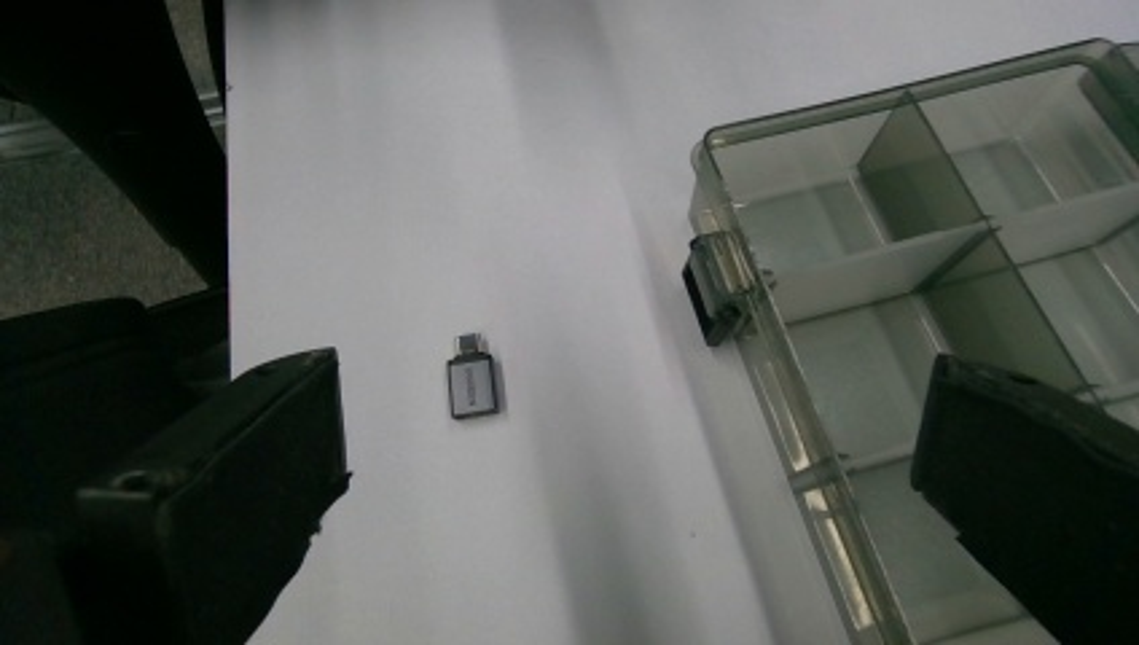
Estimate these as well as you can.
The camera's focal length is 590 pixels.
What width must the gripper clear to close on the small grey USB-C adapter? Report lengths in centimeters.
1.3 cm
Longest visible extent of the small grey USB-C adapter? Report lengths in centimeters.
2.6 cm
